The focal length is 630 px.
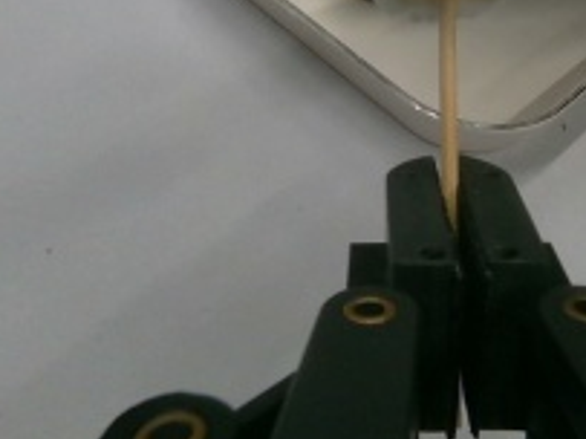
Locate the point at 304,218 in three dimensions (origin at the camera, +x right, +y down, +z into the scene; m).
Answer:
(0.003, -0.001, 0.159)

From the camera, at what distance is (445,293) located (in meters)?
0.076

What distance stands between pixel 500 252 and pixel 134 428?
0.145 ft

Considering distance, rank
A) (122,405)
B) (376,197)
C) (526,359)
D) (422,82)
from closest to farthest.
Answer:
(526,359), (122,405), (376,197), (422,82)

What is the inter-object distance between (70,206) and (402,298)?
0.365ft

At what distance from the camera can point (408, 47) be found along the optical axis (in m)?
0.191

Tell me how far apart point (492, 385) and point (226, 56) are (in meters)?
0.141

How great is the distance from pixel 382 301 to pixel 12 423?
94mm

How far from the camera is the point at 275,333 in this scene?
0.470 ft

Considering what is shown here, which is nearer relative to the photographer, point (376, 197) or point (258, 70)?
point (376, 197)

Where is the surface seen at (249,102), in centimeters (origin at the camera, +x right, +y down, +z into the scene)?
(-1.2, -3.3, 17.9)

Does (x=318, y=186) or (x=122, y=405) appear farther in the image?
(x=318, y=186)

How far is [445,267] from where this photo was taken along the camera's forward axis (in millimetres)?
75

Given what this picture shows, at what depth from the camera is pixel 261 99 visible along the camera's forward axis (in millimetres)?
180

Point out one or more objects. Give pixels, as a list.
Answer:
- wooden skewer [445, 59]

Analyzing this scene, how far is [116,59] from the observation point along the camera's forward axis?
18.7cm

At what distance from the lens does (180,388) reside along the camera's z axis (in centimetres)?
13.7

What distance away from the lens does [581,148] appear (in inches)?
6.86
